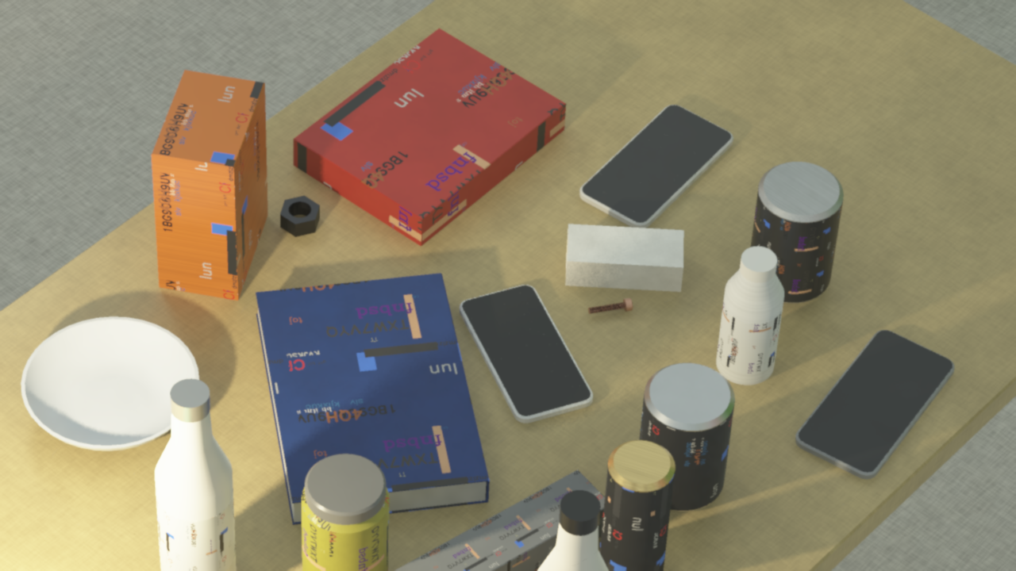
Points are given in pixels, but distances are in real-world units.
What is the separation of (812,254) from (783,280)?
3.9cm

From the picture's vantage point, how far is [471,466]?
2689 mm

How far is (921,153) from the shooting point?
9.870 feet

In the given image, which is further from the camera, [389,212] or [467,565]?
[389,212]

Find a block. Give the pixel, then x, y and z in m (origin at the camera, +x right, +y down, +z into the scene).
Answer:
[625, 258], at (0.103, -0.024, 2.858)

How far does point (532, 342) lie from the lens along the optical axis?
2815 millimetres

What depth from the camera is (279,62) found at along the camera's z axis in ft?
13.51

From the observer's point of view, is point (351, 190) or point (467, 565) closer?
point (467, 565)

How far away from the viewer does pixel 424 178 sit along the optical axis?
2.91m

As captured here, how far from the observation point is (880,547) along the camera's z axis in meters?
3.61

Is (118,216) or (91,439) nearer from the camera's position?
(91,439)

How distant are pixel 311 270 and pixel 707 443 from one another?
43.4cm

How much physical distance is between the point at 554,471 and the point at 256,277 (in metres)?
0.34

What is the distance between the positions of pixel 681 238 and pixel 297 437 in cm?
40.7

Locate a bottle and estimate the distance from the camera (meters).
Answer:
(751, 319), 2.742 meters

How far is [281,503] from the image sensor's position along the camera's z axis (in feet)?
8.83

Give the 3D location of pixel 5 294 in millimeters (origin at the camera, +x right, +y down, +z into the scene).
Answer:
(-589, 11, 3822)

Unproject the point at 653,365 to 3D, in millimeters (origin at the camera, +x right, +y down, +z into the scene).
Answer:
(126, 69, 2814)

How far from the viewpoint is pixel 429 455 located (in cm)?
269.6
